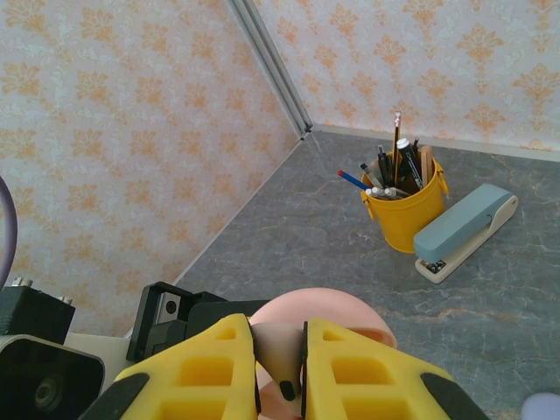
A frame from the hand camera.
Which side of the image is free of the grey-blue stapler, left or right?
left
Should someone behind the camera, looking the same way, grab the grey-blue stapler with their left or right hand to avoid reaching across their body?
right
